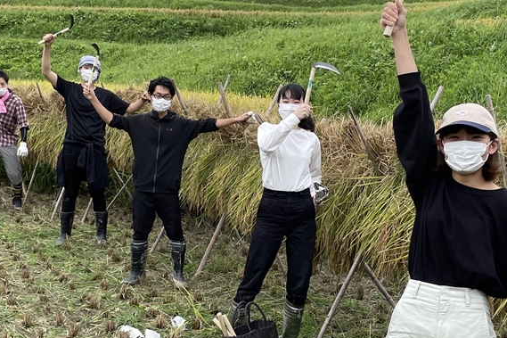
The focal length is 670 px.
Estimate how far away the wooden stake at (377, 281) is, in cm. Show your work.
Endpoints: (361, 260), (394, 306)
Real span ≈ 42.5 cm
Span in the image = sqrt((394 - 361)^2 + (306 - 260)^2) = 57 px
Depth = focal length * real span / span in the image = 670 * 42.5 / 57 = 499.6 cm
